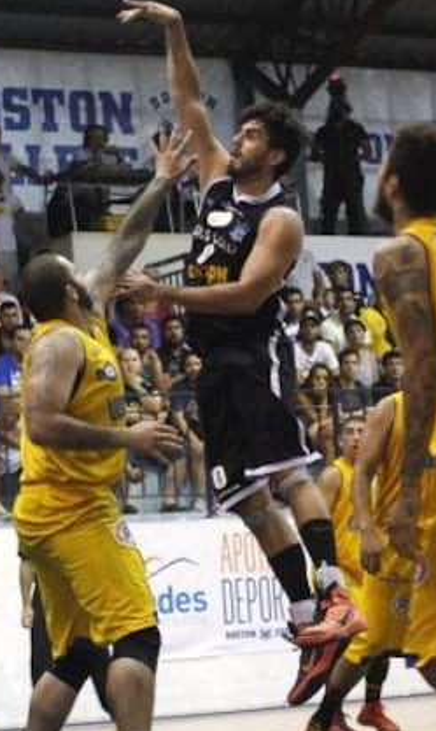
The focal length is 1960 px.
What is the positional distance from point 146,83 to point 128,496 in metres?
10.1

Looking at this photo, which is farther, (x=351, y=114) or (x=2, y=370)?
(x=351, y=114)

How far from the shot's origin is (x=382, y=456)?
929 cm

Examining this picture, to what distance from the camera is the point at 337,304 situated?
66.4ft

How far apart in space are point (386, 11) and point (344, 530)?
13.4 meters

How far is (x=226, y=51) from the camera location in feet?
84.7

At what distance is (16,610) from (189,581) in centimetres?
151

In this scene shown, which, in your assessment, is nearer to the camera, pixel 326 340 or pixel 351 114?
pixel 326 340

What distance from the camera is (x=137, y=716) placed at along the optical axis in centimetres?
686

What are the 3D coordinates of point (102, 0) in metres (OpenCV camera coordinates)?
(-1.46, -4.61, 24.72)

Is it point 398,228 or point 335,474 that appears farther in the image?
point 335,474

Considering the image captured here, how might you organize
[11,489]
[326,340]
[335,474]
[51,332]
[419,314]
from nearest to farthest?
1. [419,314]
2. [51,332]
3. [335,474]
4. [11,489]
5. [326,340]

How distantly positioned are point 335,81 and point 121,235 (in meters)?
16.4

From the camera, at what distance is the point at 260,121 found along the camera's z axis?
7.97m

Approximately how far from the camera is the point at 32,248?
21.9m

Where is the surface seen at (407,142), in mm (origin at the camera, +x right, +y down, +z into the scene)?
(544, -640, 5625)

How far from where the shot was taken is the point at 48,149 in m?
23.5

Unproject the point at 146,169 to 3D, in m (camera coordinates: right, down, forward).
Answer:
(-0.81, -2.20, 21.96)

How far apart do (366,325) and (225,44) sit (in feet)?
23.6

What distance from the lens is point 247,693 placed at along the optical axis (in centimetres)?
1579

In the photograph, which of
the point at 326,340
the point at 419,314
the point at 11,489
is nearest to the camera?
the point at 419,314

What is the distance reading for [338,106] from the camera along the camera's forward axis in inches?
933

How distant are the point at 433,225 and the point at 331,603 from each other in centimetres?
261
